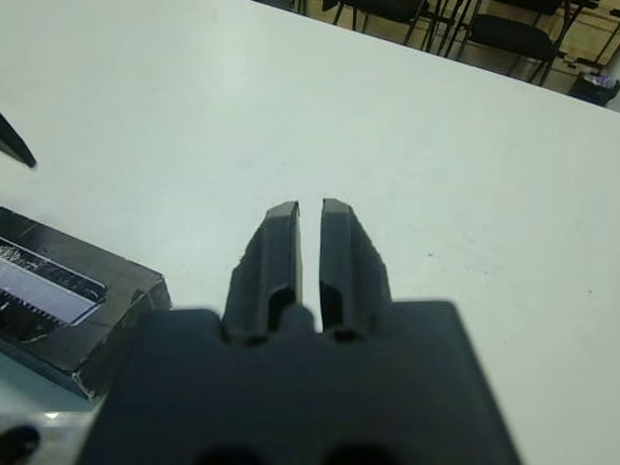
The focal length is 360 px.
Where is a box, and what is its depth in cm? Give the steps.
Location: (48, 297)
Edges: (1, 349), (65, 234)
Size in pixels = sqrt((65 - 1)^2 + (349 - 234)^2) = 132 px
Actual size ≈ 5.8 cm
Depth = focal length * actual size / size in pixels = 360 * 5.8 / 132 = 15.8 cm
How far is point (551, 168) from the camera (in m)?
0.340
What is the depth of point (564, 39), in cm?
191.2
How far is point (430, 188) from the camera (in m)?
0.291
